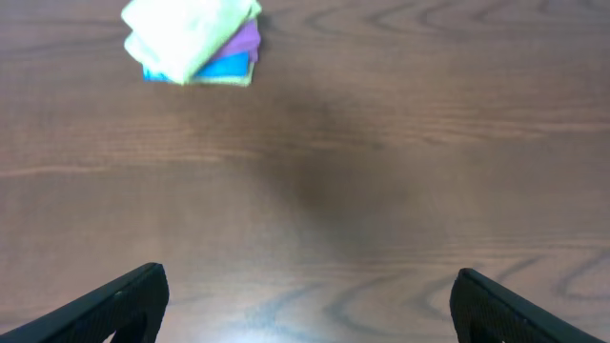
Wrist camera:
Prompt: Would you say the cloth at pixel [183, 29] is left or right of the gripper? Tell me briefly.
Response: Going by the photo, left.

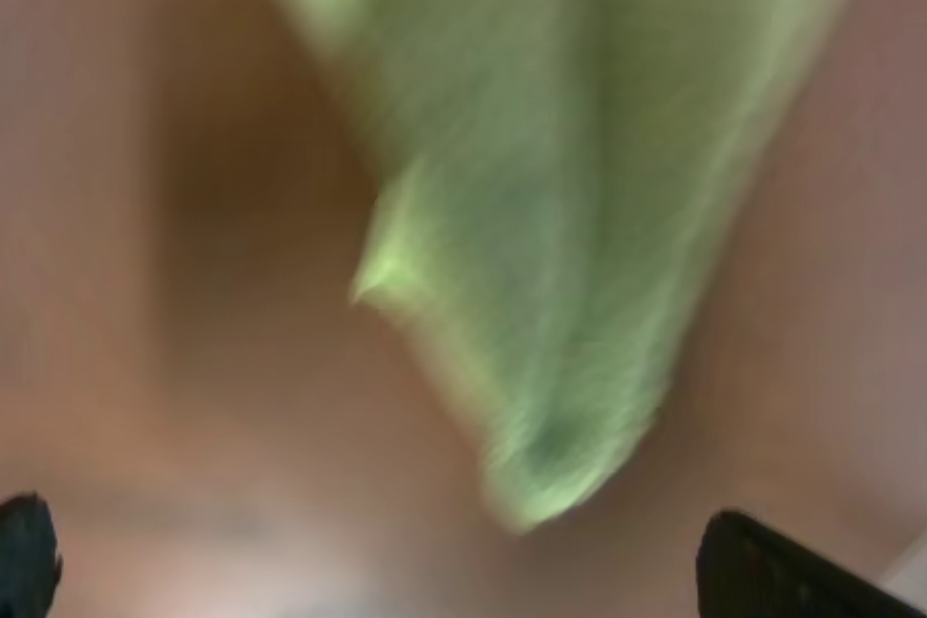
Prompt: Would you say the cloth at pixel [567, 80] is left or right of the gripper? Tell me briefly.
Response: Going by the photo, right.

